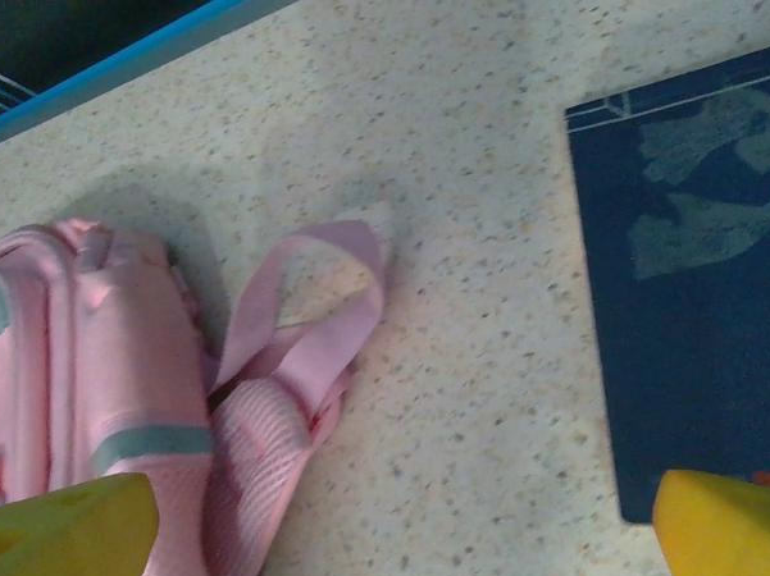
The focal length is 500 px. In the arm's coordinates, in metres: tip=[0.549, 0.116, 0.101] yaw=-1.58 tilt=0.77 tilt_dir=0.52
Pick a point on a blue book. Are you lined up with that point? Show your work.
Blue book: at (702, 282)
Spot straight below the gripper: (517, 457)
Gap right in the image: about 0.059 m
Gap up in the image: about 0.051 m
Image right, in the arm's axes = (cos(yaw), sin(yaw)) = (cos(-1.58), sin(-1.58)) = (-0.009, -1.000)
Image up, in the arm's axes = (-sin(yaw), cos(yaw)) = (1.000, -0.009)
Move = gap right * image right + gap up * image up = 0.059 * (-0.009, -1.000) + 0.051 * (1.000, -0.009) = (0.050, -0.059) m
Goal = tip + move = (0.549, 0.116) + (0.050, -0.059) = (0.599, 0.057) m
Length of the move = sqrt(0.050^2 + (-0.059)^2) = 0.077 m
Lined up (within 0.02 m)? 0.077 >= 0.02, so no
